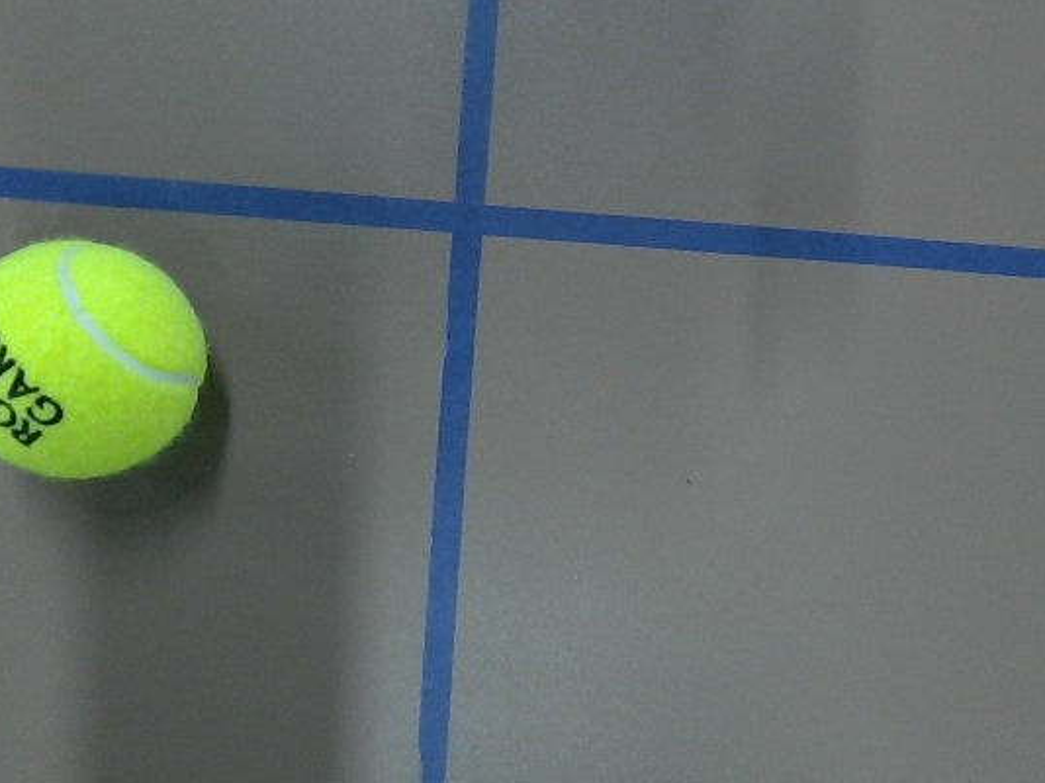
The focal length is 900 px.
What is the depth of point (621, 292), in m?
0.308
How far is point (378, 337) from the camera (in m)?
0.304
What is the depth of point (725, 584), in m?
0.317
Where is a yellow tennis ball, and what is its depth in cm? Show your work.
Pixel: (79, 347)
Edges: (79, 241), (79, 478)
Apparent span = 478 - 241 = 237 px
Actual span ≈ 6.6 cm
Distance = focal length * actual span / apparent span = 900 * 6.6 / 237 = 25.1 cm
